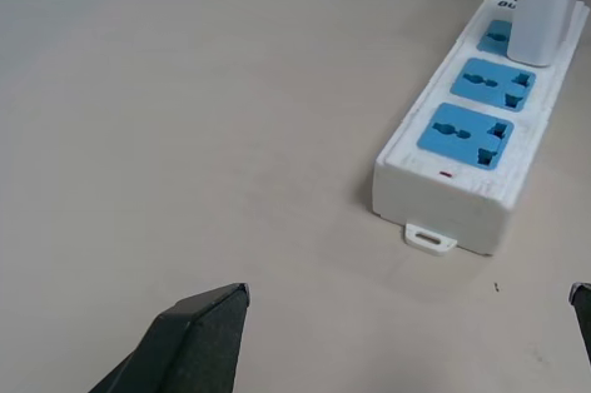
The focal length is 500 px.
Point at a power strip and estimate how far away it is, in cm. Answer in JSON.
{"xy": [452, 168], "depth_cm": 19.2}
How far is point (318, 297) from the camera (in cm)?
18.8
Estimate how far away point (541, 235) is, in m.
0.21
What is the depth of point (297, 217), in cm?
21.1
